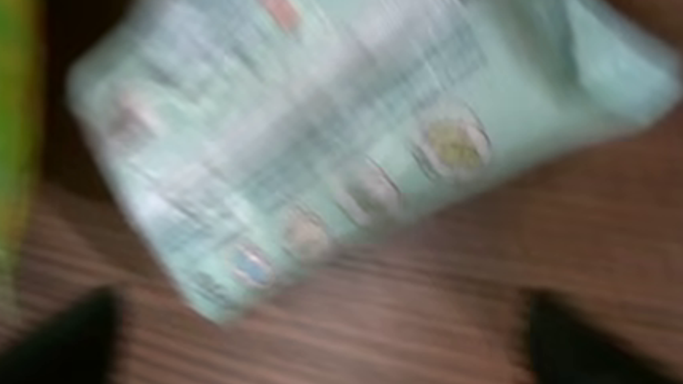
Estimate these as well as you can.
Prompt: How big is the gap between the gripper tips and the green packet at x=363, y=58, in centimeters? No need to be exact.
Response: Distance is 5 centimeters.

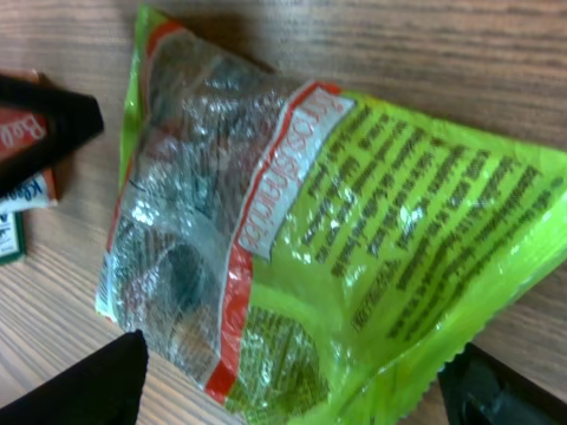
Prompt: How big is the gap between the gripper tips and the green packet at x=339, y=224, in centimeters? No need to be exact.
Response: Distance is 3 centimeters.

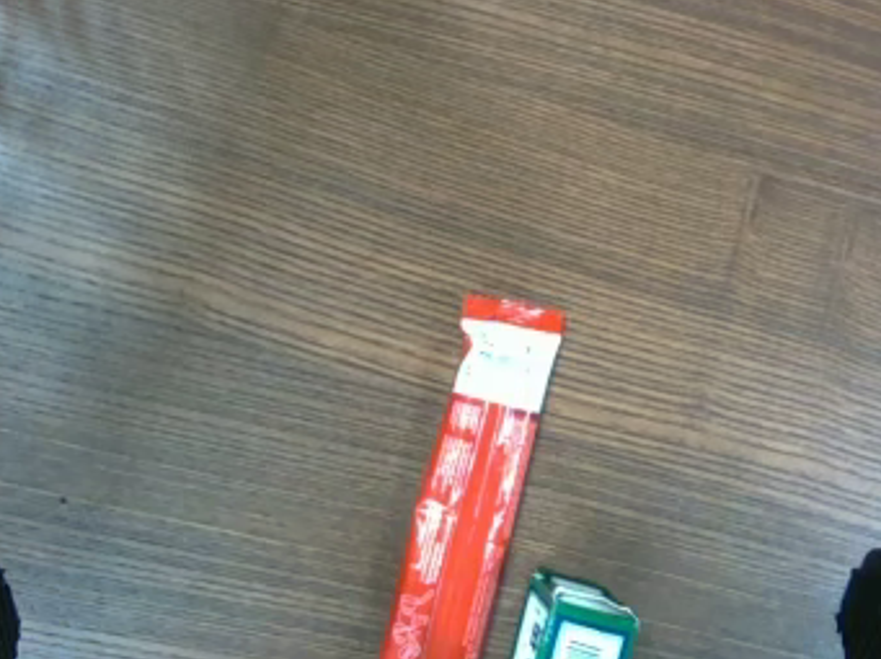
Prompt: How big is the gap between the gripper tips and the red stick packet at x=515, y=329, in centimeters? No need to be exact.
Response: Distance is 16 centimeters.

